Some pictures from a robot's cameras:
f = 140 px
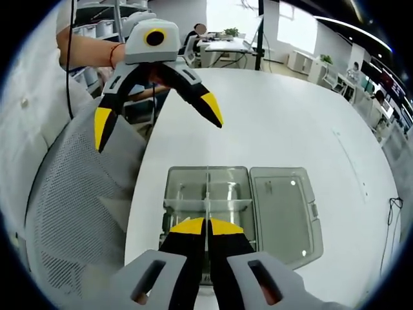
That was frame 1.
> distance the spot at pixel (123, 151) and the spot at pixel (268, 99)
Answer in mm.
Roughly 446 mm.
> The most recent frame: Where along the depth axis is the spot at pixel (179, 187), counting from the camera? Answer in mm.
Around 222 mm.
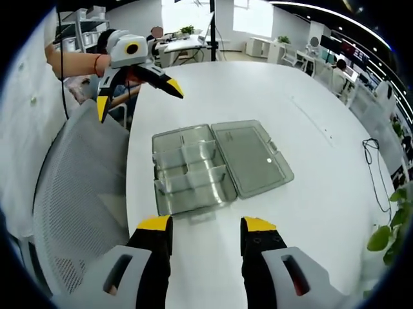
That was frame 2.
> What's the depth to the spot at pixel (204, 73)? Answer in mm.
The spot at pixel (204, 73) sits about 547 mm away.
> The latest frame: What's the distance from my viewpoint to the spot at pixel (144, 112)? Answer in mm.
The spot at pixel (144, 112) sits about 373 mm away.
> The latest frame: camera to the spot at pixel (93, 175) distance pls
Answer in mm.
Maybe 207 mm.
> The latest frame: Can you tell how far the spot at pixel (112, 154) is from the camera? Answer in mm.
The spot at pixel (112, 154) sits about 270 mm away.
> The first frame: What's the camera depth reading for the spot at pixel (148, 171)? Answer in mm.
244 mm from the camera.
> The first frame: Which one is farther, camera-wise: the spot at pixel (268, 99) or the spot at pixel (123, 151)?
The spot at pixel (268, 99) is further.
